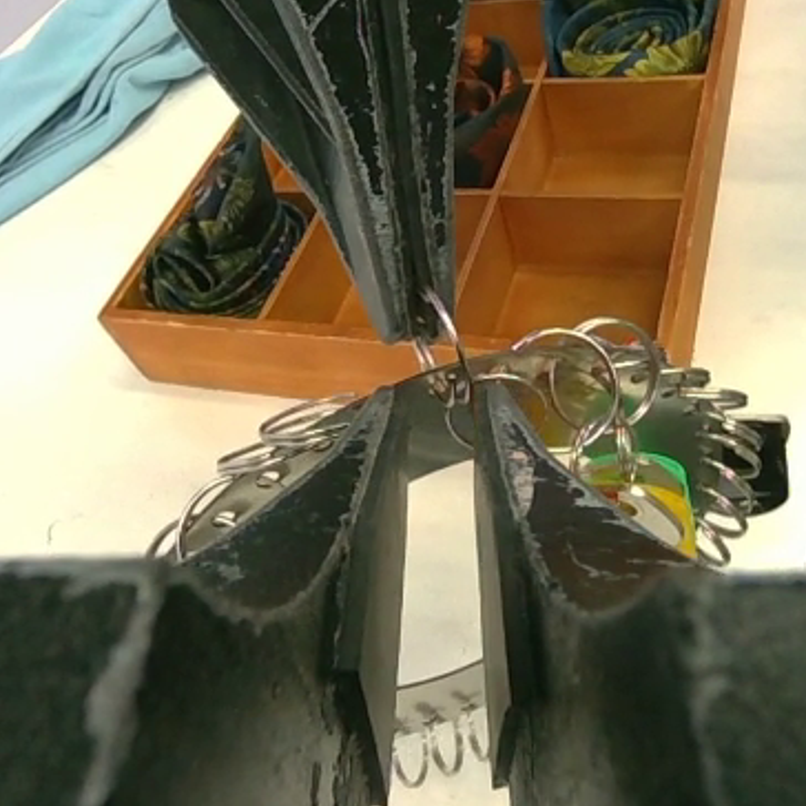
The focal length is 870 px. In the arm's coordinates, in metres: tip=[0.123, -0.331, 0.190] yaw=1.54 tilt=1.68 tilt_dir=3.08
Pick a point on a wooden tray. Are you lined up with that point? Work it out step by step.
Wooden tray: pixel (594, 224)
Where the gripper would land, going straight down: (438, 402)
Offset right in the image ≈ 0.032 m
Offset up in the image ≈ 0.197 m
Image right, in the arm's axes = (cos(yaw), sin(yaw)) = (cos(1.54), sin(1.54)) = (0.031, 1.000)
Image up, in the arm's axes = (-sin(yaw), cos(yaw)) = (-1.000, 0.031)
Move = offset right × image right + offset up × image up = 0.032 × (0.031, 1.000) + 0.197 × (-1.000, 0.031) = (-0.196, 0.038) m
Goal = tip + move = (0.123, -0.331) + (-0.196, 0.038) = (-0.073, -0.293) m
Length of the move = √((-0.196)² + 0.038²) = 0.200 m
Lined up (within 0.02 m)? 0.200 ≥ 0.02, so no
